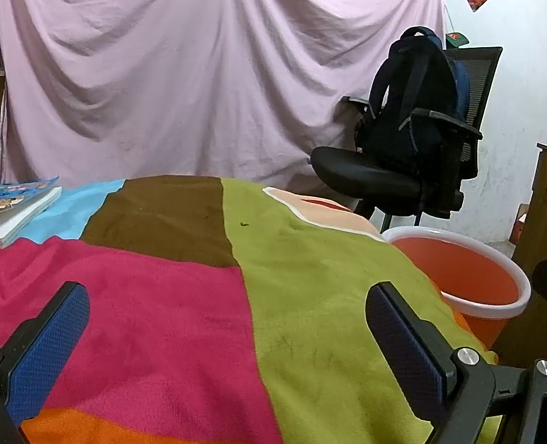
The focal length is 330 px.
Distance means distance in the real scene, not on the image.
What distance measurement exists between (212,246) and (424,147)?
0.729 meters

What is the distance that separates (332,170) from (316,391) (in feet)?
2.726

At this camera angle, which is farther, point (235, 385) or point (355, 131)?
point (355, 131)

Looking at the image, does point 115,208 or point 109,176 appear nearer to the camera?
point 115,208

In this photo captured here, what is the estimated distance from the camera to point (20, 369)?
0.188 ft

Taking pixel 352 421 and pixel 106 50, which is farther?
pixel 106 50

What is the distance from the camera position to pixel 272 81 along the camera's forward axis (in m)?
1.124

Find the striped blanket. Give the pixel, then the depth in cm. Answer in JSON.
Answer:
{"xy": [169, 344], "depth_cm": 17.5}

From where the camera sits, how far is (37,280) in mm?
192

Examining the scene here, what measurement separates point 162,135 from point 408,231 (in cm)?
87.6

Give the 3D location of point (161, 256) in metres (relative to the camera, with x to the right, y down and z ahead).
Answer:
(-0.092, 0.030, 0.262)

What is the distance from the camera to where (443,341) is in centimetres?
8.0

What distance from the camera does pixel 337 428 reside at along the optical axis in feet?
0.434

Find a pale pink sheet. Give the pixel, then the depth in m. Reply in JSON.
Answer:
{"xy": [212, 54], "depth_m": 1.035}

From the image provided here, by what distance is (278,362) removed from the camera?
0.577ft

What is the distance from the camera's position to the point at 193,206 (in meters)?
0.387

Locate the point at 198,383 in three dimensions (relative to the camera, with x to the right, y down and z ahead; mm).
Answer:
(-36, 84, 151)

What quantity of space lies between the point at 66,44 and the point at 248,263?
40.80 inches

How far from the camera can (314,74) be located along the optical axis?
116.4cm
